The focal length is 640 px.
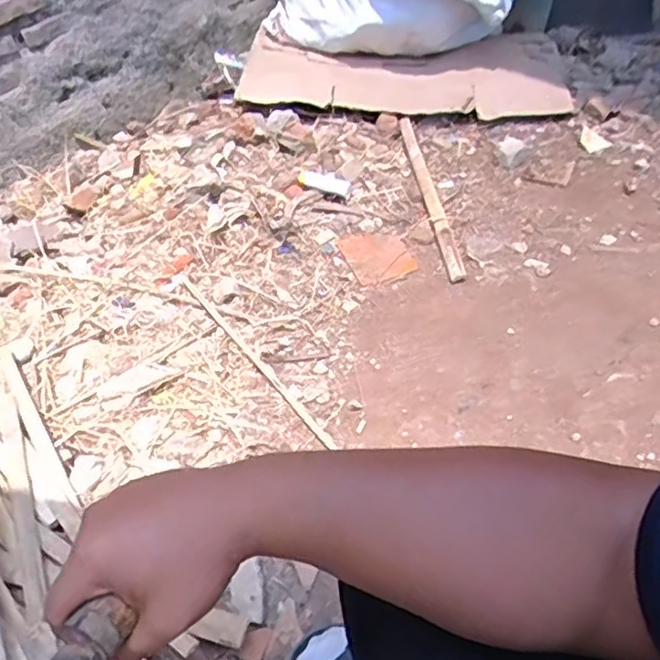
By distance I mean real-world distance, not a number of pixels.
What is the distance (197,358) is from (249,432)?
187 millimetres

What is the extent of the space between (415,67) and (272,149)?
31.93 inches

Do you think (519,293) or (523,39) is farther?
(523,39)

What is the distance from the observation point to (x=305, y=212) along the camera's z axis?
1.395 m

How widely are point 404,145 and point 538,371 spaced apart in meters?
0.745

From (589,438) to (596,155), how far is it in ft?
2.854

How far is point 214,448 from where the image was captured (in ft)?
3.232

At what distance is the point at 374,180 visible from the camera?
1475 millimetres

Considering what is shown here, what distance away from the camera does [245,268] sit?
127.0 cm

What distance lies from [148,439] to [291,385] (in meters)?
0.244

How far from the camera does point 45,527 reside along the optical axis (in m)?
0.870

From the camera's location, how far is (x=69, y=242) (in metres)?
1.347

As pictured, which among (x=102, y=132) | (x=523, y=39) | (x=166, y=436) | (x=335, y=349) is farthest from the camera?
(x=523, y=39)

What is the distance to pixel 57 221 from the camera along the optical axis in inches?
55.53

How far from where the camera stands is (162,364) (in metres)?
1.099

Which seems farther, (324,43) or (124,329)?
(324,43)

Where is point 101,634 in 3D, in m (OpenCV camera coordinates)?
(-0.123, 0.164, 0.345)

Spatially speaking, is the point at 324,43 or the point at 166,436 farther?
the point at 324,43

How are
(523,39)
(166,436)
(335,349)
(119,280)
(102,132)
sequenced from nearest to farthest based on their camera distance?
(166,436)
(335,349)
(119,280)
(102,132)
(523,39)

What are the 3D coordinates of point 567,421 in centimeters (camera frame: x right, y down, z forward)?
(37.4, 14.4, 101.0)

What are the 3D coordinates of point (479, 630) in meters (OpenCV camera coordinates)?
(0.082, 0.164, 0.351)

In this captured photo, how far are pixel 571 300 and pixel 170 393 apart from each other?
0.757 m

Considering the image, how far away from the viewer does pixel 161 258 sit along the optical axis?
1.295 metres
